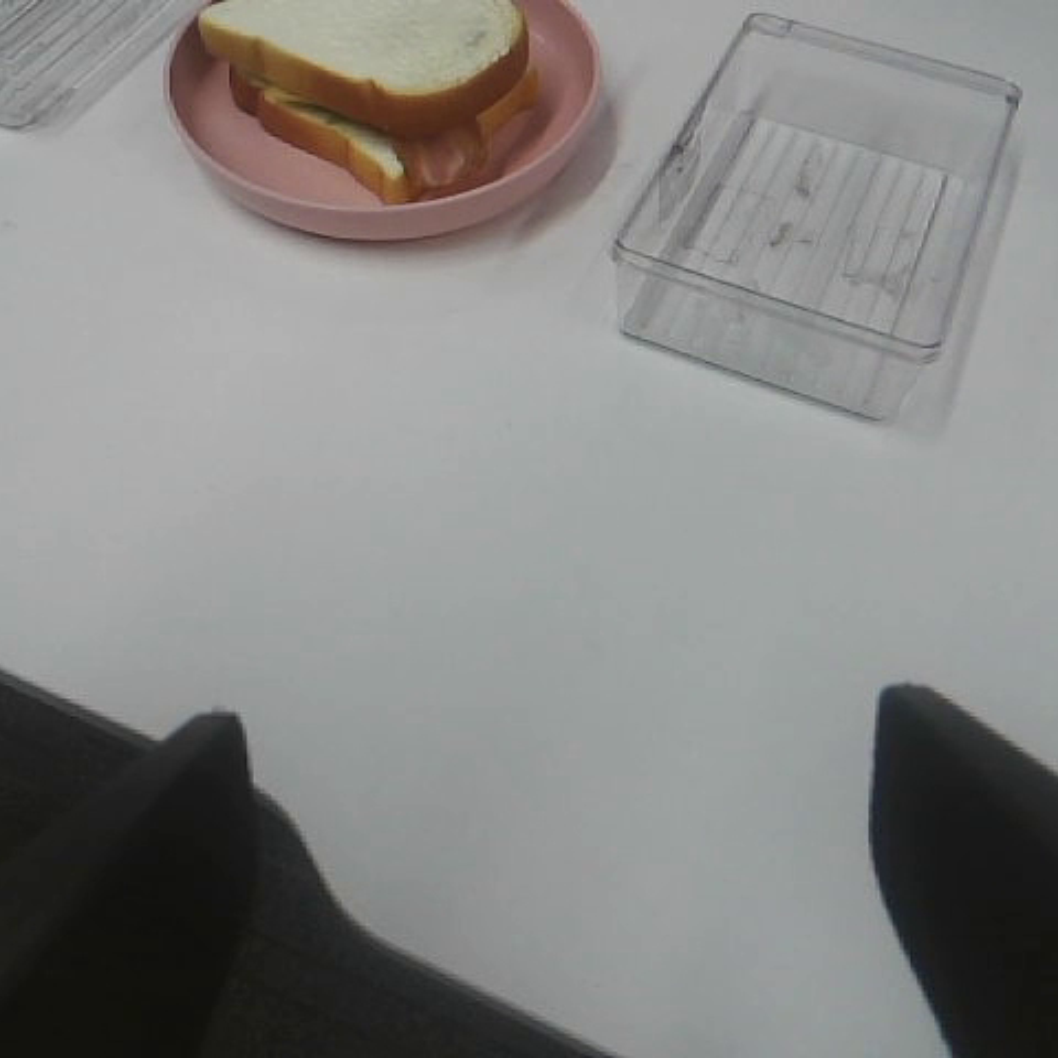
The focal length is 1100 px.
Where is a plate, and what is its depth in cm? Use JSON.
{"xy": [305, 192], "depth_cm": 50.9}
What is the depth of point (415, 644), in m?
0.384
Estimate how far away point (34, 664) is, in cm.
37.4
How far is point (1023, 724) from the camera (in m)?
0.377
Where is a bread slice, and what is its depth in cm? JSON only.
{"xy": [406, 67], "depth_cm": 48.3}
